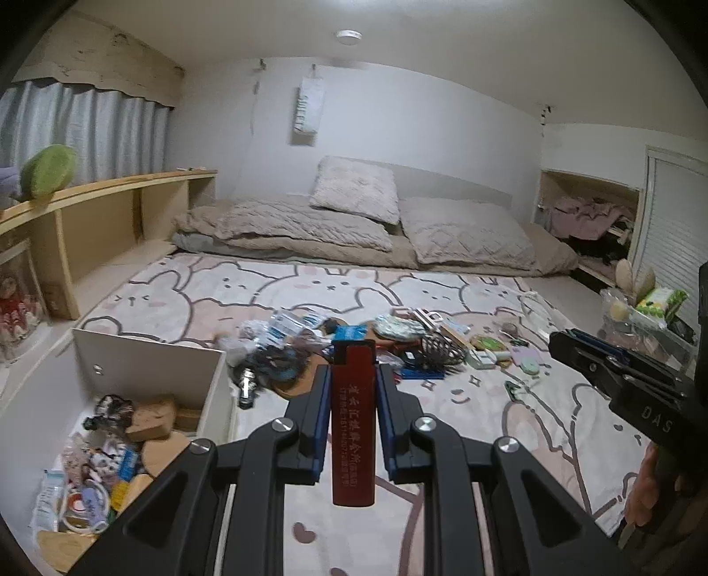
distance camera to the white box at (x=146, y=355):
26.1 cm
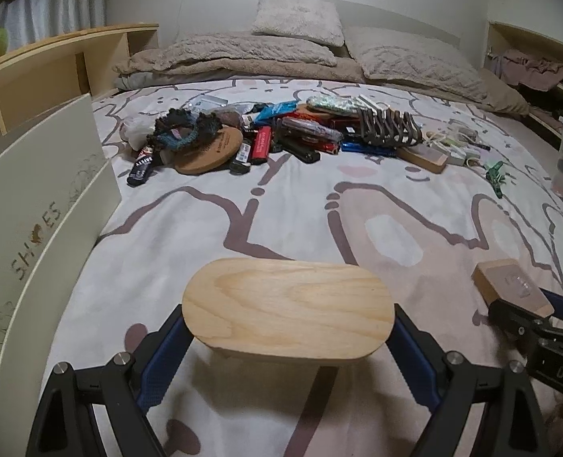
distance camera to the pale oval wooden block at (x=288, y=305):
9.5 cm
